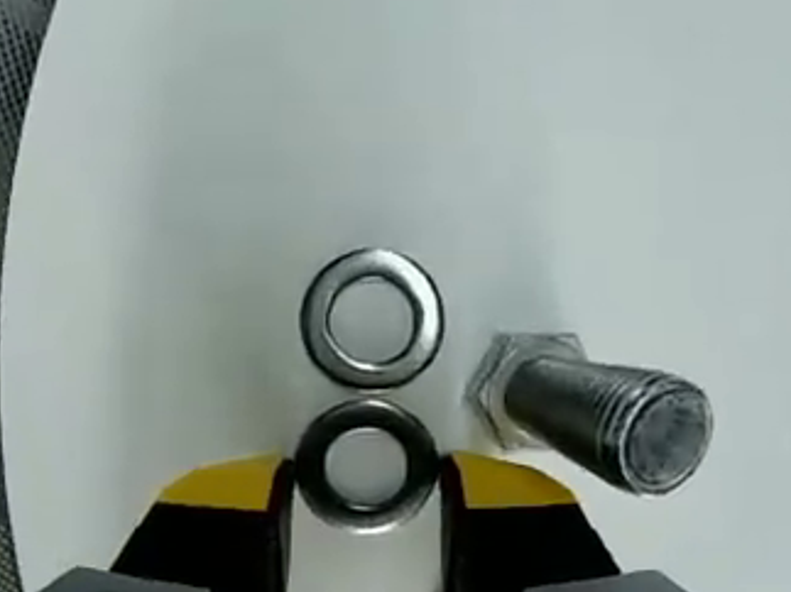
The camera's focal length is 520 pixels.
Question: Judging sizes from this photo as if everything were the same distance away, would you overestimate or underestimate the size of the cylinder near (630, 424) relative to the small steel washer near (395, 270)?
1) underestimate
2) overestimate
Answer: 2

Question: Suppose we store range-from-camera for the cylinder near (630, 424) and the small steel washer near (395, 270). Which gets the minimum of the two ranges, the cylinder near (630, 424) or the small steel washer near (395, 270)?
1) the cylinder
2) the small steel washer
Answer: 1

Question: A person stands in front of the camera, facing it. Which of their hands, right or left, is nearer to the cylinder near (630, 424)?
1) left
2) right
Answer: 1

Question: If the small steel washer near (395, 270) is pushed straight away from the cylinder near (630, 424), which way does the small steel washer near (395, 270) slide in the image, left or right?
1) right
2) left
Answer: 2

